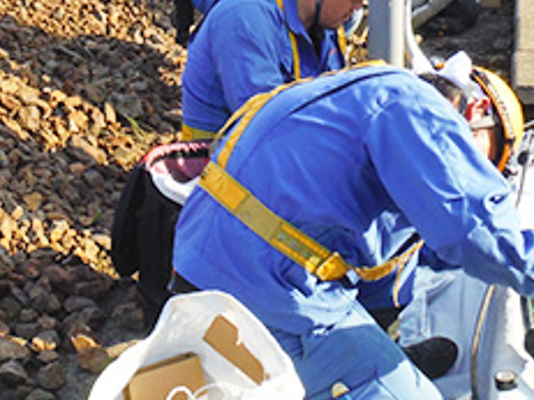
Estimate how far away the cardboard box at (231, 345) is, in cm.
304.7
